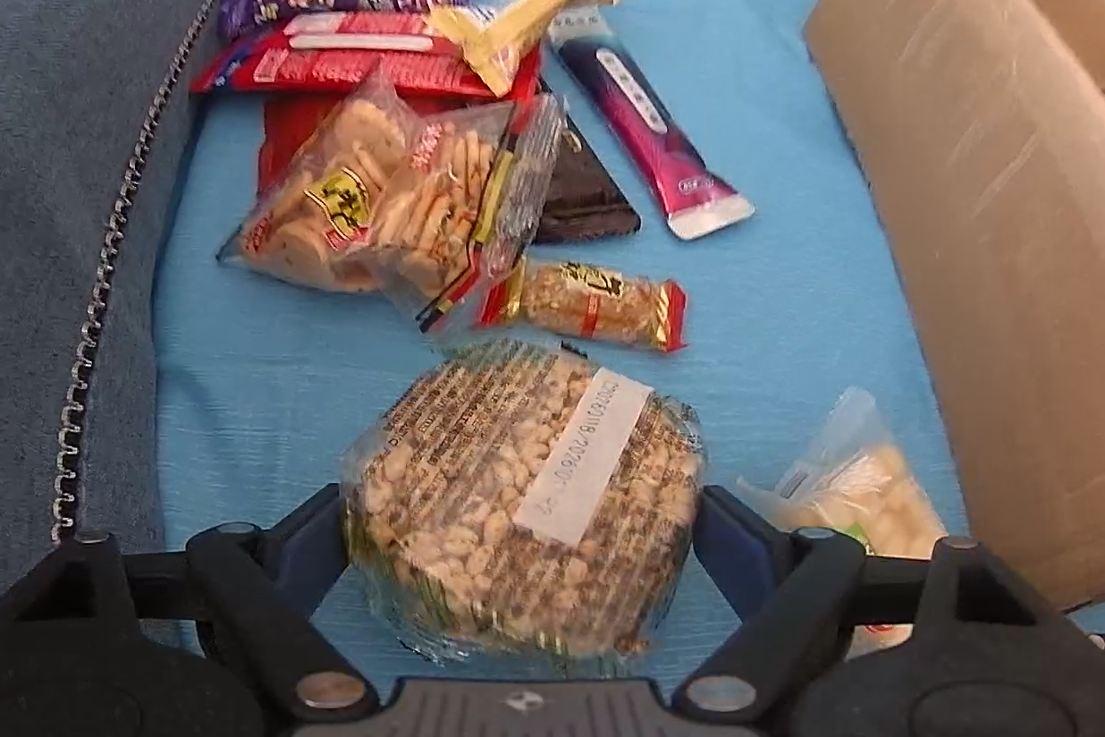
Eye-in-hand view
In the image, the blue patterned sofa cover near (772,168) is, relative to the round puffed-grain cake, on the right.
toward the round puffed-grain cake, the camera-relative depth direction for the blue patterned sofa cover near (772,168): closer
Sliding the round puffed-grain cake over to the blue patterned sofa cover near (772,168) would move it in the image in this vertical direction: up.
